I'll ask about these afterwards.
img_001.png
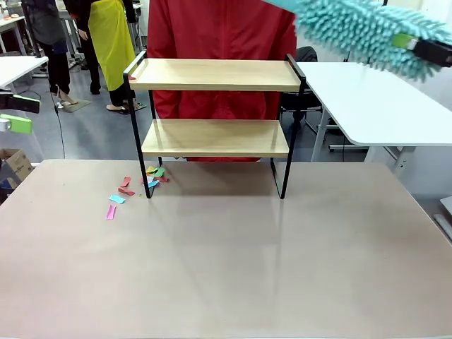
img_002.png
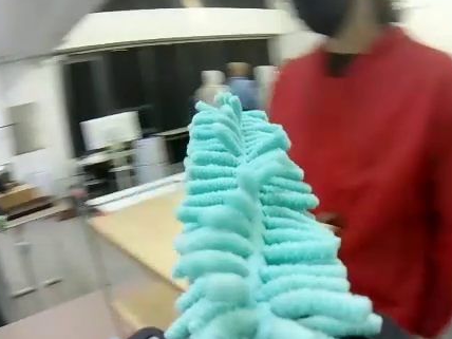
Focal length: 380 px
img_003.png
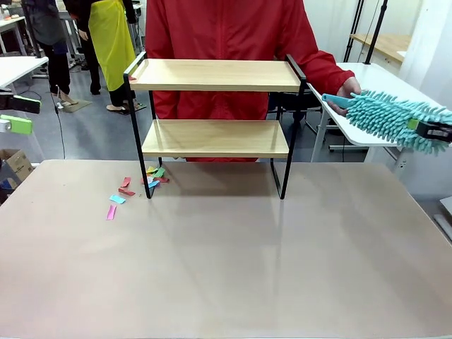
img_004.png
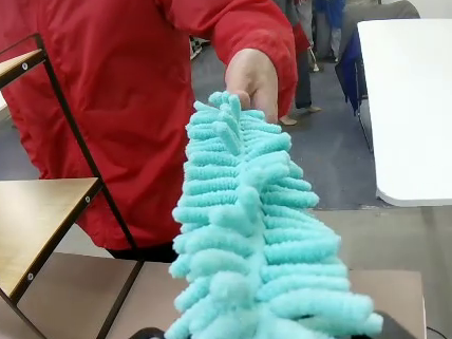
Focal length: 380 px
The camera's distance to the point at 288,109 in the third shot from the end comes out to 75 cm.
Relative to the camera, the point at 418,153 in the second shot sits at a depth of 56 cm.
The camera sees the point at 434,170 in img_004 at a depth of 58 cm.
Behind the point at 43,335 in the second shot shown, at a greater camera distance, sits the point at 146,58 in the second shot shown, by 479 cm.
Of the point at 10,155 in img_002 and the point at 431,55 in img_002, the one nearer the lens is the point at 431,55 in img_002.
